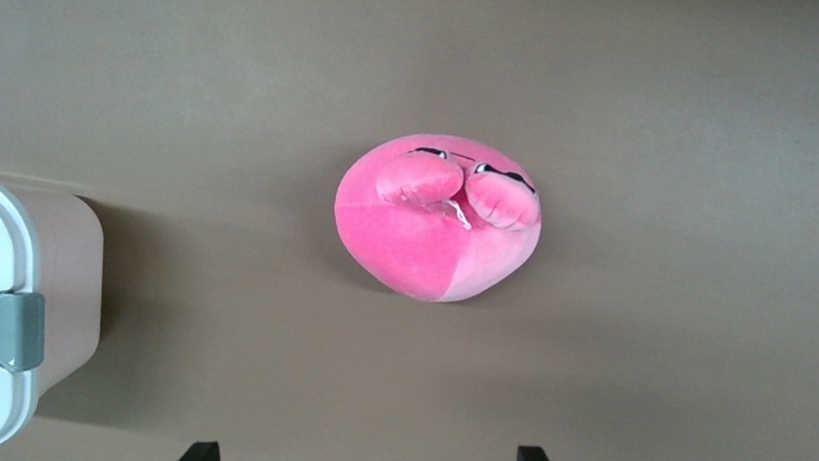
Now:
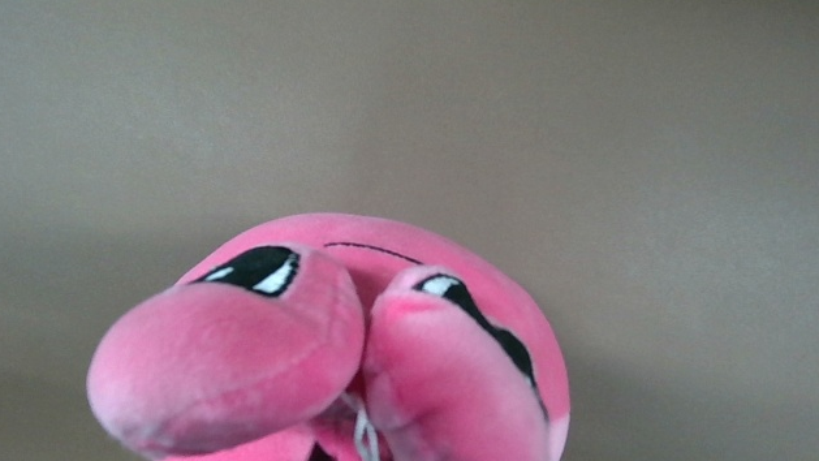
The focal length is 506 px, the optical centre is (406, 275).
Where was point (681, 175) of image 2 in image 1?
[603, 90]
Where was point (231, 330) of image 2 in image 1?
[424, 154]
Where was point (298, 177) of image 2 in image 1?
[392, 108]
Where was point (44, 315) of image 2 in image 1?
[258, 195]
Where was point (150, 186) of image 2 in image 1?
[311, 119]
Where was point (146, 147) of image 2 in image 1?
[307, 97]
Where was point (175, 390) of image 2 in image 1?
[413, 169]
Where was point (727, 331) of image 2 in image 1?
[631, 176]
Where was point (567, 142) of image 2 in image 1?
[539, 77]
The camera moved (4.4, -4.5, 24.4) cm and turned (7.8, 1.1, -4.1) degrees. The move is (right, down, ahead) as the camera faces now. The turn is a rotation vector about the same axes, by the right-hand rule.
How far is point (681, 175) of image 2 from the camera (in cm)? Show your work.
Match in image 1: (603, 90)
Lens distortion: small
With the camera's turn undone = (603, 90) rotated by (-7.8, -1.1, 4.1) degrees = (595, 179)
Disparity in x = 595 - 681 = -86 px
Pixels from centre = 595 - 406 = 189 px
Depth = (focal length × move right - pixels from centre × move ahead) / disparity = (506 × 4.4 - 189 × 24.4) / (-86) = (2226.4 - 4611.6) / (-86) = -2385.2 / (-86) = 27.7 cm
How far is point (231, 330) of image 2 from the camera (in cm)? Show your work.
Match in image 1: (424, 154)
Lens distortion: small
With the camera's turn undone = (424, 154) rotated by (-7.8, -1.1, 4.1) degrees = (420, 226)
Disparity in x = 420 - 231 = 189 px
Pixels from centre = 420 - 406 = 14 px
Depth = (focal length × move right - pixels from centre × move ahead) / disparity = (506 × 4.4 - 14 × 24.4) / 189 = (2226.4 - 341.6) / 189 = 1884.8 / 189 = 10.0 cm
